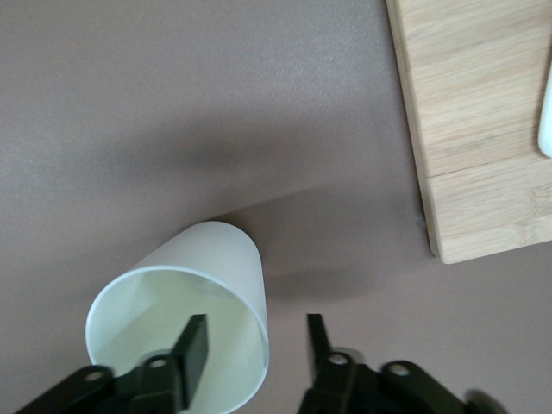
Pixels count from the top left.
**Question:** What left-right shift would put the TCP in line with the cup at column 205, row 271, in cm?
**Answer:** left 1.7 cm

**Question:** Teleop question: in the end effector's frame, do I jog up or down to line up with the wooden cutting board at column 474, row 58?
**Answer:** up

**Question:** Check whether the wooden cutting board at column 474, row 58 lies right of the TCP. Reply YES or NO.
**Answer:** YES

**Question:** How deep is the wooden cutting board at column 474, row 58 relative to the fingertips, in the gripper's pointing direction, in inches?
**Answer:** 0.4 in

